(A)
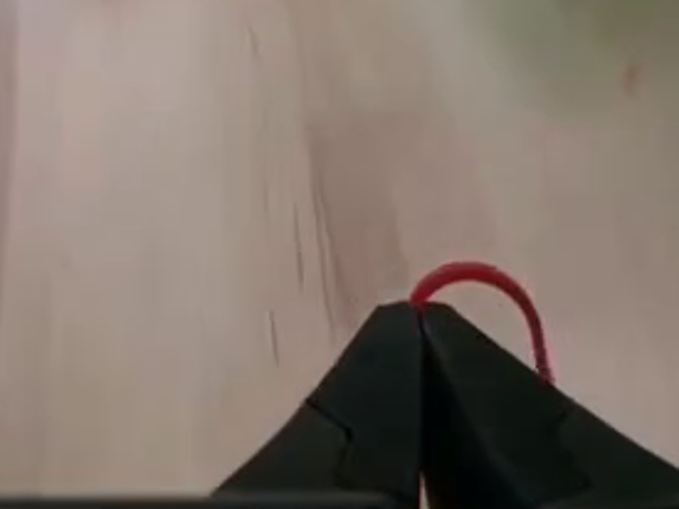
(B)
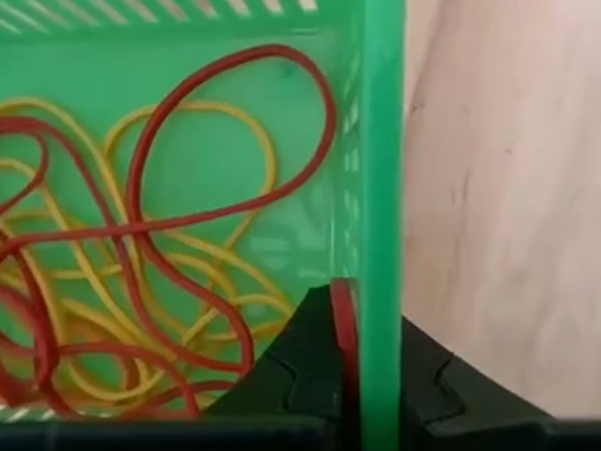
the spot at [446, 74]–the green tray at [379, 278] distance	8 in
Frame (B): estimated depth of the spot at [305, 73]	7 in
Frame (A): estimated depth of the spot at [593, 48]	9 in
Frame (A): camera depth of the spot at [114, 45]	12 in
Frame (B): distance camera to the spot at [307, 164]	7 in
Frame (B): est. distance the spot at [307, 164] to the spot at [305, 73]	1 in
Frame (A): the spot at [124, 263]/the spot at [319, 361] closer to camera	The spot at [319, 361]
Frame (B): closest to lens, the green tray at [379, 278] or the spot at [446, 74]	The green tray at [379, 278]
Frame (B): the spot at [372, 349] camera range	3 in
